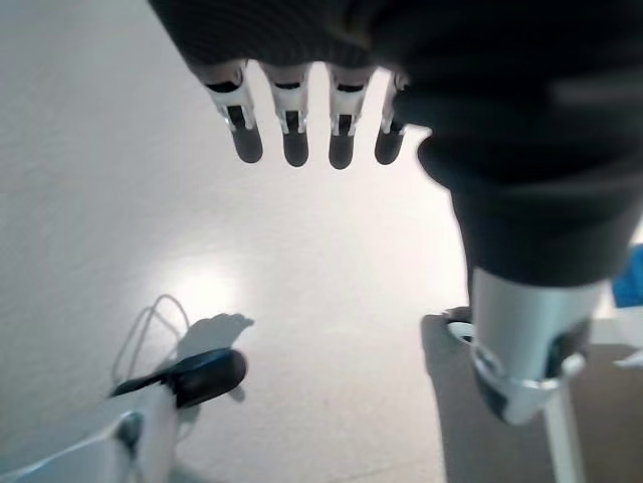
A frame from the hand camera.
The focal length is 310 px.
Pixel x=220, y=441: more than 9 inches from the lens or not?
yes
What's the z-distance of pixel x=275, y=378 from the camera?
22.1 inches
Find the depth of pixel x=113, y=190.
22.8 inches
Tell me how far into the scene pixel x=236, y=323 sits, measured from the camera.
22.4 inches
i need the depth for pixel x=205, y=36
2.8 inches
